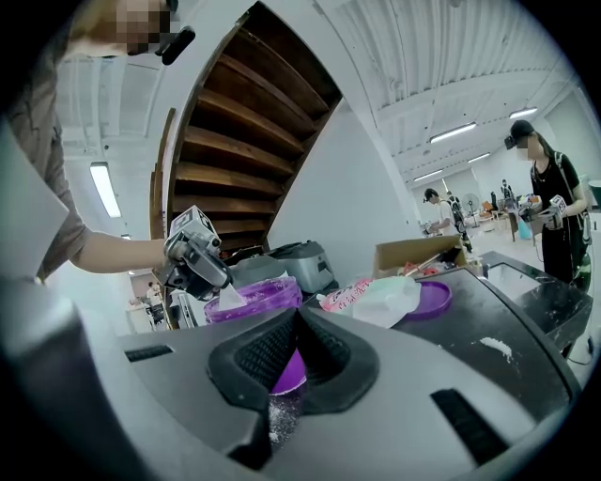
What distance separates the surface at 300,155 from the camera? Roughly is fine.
155 cm
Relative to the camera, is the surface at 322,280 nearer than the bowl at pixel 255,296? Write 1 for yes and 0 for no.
0
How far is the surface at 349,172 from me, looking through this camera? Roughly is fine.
134 cm
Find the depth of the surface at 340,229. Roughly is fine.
146 cm
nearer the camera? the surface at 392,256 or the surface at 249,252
the surface at 249,252
